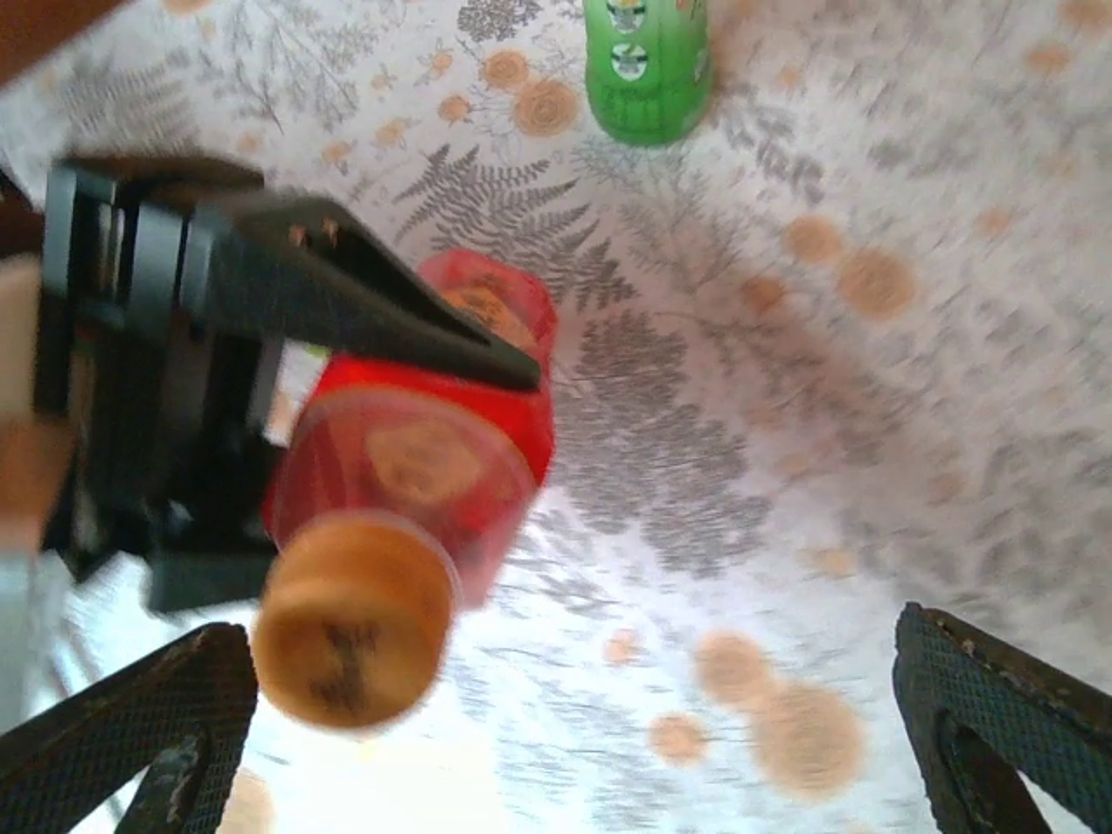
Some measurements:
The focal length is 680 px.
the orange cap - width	29 mm
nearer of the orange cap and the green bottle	the orange cap
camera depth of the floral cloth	336 mm
